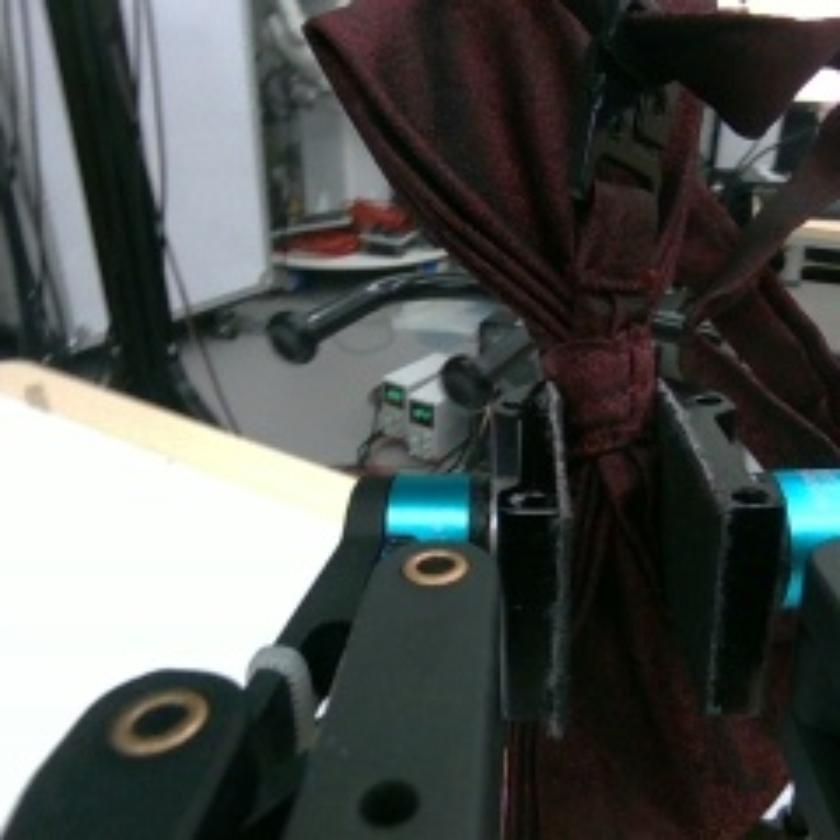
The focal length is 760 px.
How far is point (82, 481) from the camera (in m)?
0.454
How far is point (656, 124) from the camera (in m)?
0.097
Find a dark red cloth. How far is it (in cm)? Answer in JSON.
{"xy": [453, 71], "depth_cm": 9.8}
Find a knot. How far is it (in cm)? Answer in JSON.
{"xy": [596, 369], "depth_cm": 10.2}
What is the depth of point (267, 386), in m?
2.060
